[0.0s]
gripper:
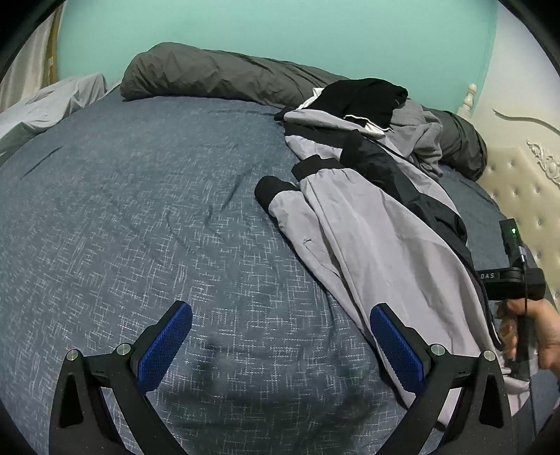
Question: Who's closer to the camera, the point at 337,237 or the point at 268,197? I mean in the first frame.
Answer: the point at 337,237

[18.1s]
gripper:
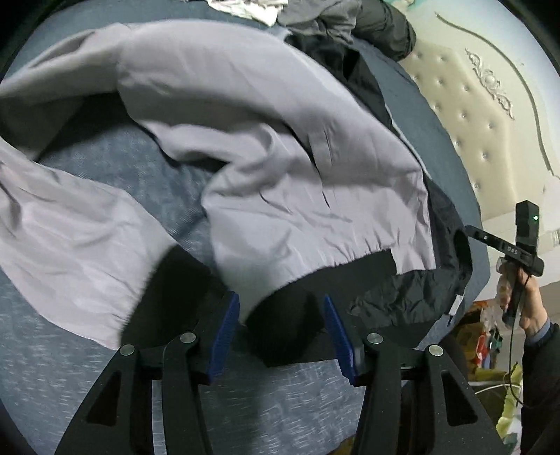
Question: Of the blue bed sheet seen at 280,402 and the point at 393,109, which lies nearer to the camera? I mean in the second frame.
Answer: the blue bed sheet seen at 280,402

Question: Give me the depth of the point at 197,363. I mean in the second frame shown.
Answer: 6.1 centimetres

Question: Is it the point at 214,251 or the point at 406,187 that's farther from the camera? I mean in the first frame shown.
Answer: the point at 406,187

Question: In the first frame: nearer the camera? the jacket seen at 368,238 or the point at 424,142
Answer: the jacket seen at 368,238

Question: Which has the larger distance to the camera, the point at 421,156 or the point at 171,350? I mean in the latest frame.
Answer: the point at 421,156

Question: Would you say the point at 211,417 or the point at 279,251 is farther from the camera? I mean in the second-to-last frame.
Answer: the point at 279,251

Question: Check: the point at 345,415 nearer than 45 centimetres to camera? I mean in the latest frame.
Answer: yes

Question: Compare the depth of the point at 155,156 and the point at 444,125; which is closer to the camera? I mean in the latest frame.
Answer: the point at 155,156

